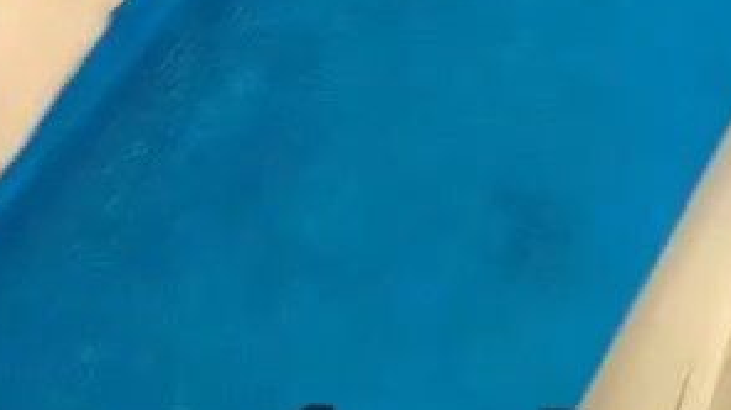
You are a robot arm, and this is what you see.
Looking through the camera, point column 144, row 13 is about 0.186 metres away.
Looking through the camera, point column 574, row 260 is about 0.216 metres away.
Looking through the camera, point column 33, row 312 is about 0.163 metres away.
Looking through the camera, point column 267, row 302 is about 0.181 metres away.
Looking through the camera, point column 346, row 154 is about 0.197 metres away.
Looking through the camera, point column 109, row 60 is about 0.181 metres away.
